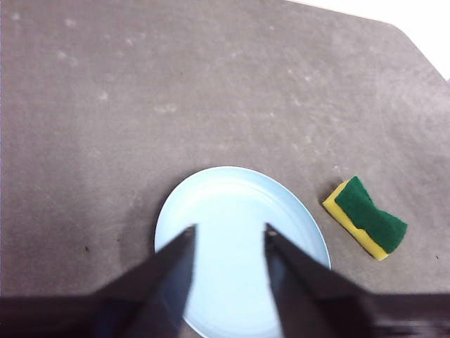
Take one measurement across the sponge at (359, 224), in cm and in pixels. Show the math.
Actual size ~ 5.0 cm
Opposite edges: (350, 234), (376, 207)
Apparent size = sqrt((376 - 350)**2 + (234 - 207)**2) = 37 px
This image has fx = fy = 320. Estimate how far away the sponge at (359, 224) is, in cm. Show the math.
Depth = focal length * actual size / apparent size = 320 * 5.0 / 37 = 43.2 cm
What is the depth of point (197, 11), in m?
0.613
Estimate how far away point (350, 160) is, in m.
0.545
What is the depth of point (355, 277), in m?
0.409
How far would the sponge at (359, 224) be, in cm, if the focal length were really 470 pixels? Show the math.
Depth = focal length * actual size / apparent size = 470 * 5.0 / 37 = 63.5 cm
